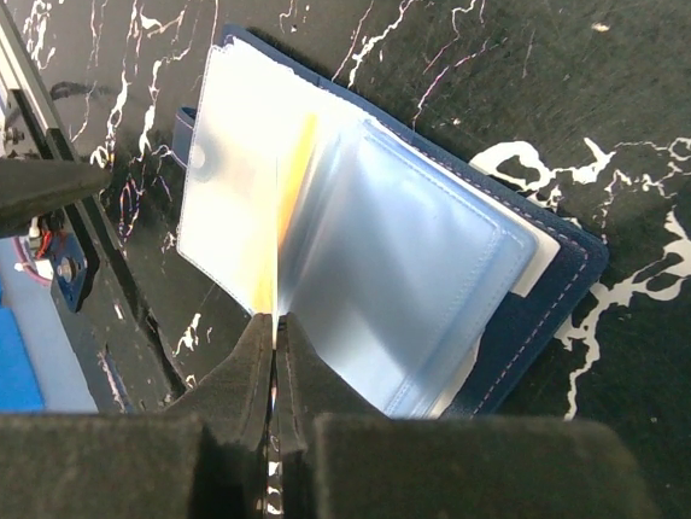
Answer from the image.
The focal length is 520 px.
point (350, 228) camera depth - 159 mm
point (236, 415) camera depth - 75 mm
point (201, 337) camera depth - 262 mm
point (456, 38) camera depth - 142 mm
